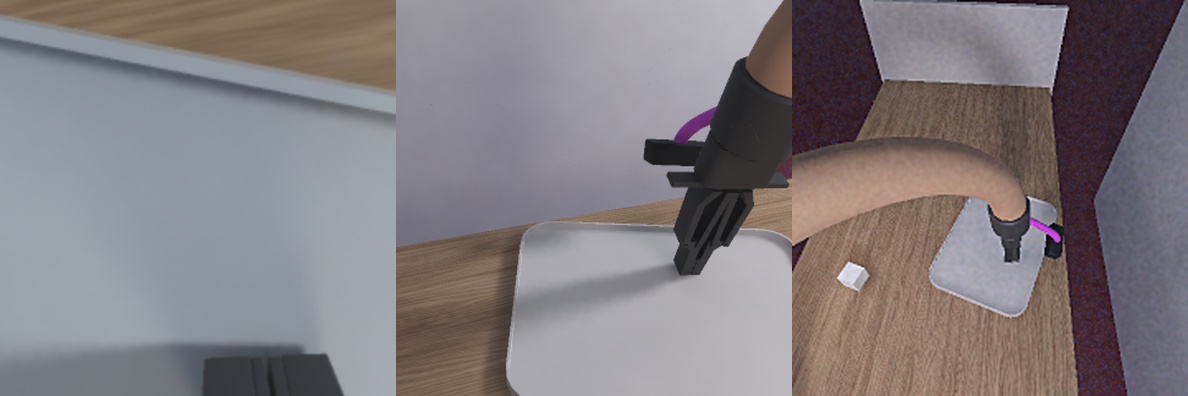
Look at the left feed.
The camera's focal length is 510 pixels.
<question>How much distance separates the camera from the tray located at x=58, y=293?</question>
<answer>10.1 centimetres</answer>
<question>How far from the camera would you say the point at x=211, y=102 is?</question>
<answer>8.7 centimetres</answer>
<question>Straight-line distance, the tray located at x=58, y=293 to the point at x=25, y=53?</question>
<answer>4.5 centimetres</answer>
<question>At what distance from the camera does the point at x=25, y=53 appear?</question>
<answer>8.8 centimetres</answer>
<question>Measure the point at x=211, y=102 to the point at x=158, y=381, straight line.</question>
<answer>5.8 centimetres</answer>
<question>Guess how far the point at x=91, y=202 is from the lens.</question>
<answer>9.5 centimetres</answer>
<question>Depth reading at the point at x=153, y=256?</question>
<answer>9.6 centimetres</answer>
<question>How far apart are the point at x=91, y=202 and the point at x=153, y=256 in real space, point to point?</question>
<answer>1.5 centimetres</answer>
